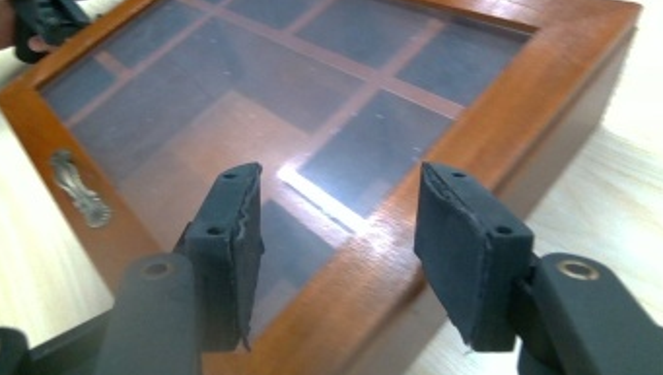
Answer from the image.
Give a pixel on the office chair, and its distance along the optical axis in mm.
Office chair not found.

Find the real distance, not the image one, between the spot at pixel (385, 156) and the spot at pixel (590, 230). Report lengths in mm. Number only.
87

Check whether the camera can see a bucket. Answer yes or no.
No.

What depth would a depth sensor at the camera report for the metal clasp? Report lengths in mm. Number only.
171

